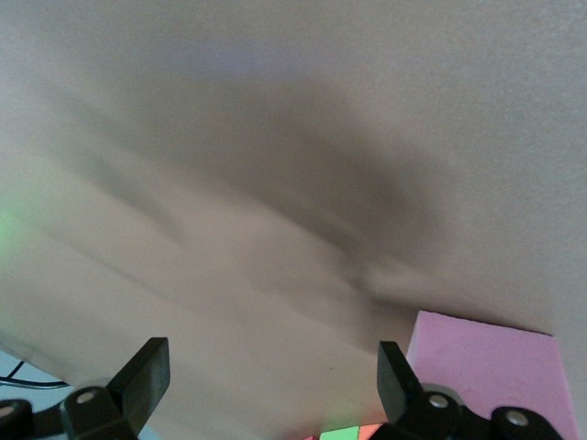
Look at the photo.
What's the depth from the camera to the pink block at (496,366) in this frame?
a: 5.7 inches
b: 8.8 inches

a

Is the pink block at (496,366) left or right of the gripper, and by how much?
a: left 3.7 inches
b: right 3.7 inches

b

